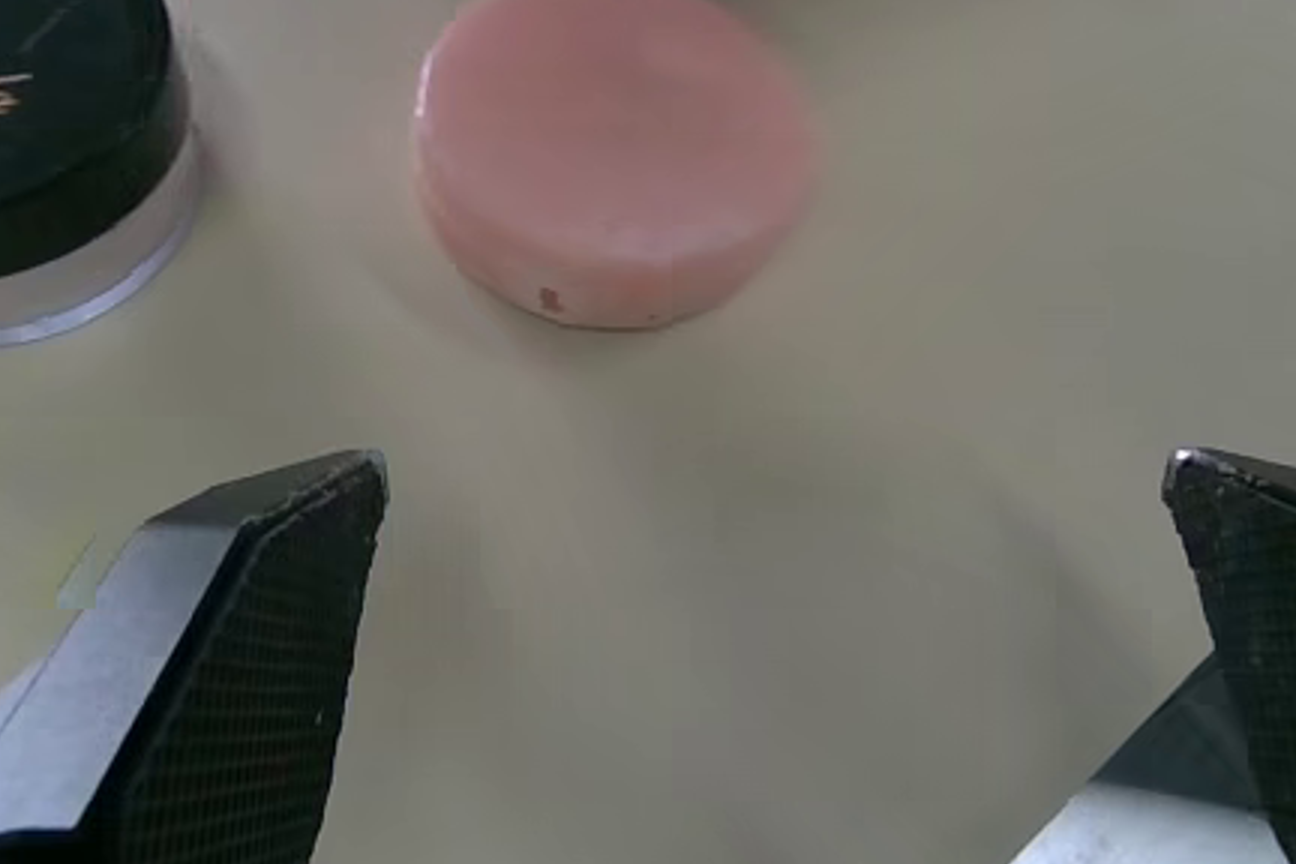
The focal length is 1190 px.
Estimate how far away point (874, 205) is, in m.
0.179
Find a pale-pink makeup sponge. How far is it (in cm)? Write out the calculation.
Position in the image: (616, 151)
Edge pixels: (415, 151), (814, 151)
Span in the image = 814 - 415 = 399 px
Physical span ~ 5.5 cm
Depth = focal length * physical span / span in the image = 1190 * 5.5 / 399 = 16.4 cm
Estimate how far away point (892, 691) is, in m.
0.141
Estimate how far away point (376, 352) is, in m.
0.152
